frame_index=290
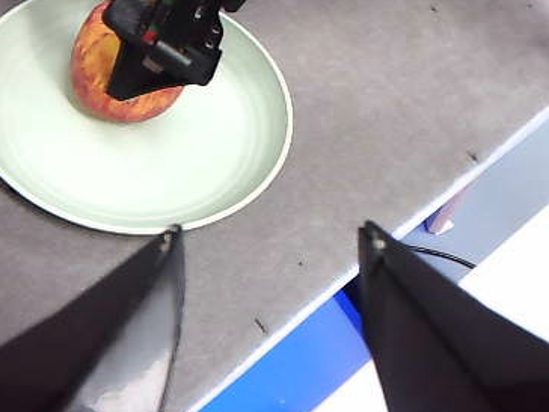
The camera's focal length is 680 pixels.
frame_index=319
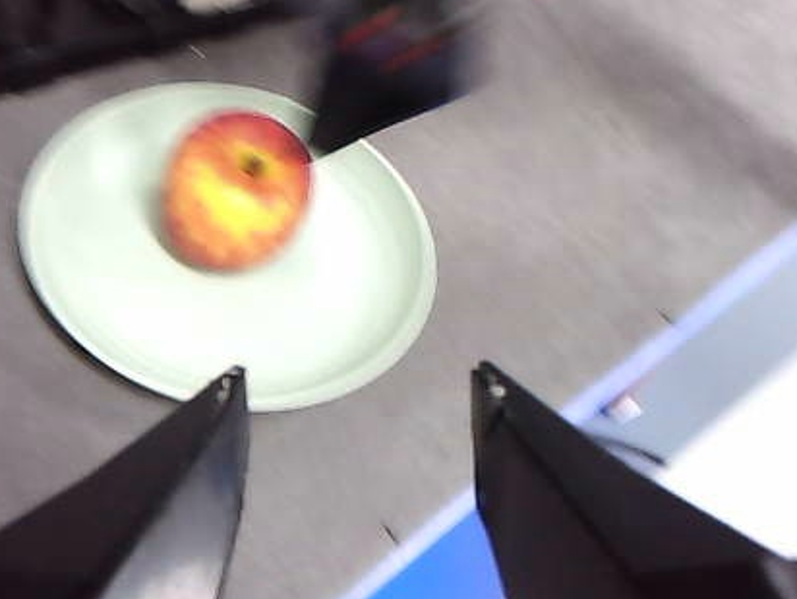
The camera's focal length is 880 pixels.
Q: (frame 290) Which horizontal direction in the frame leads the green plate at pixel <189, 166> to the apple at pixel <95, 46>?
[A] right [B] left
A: [B]
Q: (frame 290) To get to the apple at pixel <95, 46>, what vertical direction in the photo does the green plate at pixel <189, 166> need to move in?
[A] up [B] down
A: [A]
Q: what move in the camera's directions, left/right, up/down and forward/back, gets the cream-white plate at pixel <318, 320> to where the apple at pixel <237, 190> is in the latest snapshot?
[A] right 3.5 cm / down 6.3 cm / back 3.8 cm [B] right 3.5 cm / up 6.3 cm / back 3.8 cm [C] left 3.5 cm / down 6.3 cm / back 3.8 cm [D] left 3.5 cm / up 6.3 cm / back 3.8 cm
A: [D]
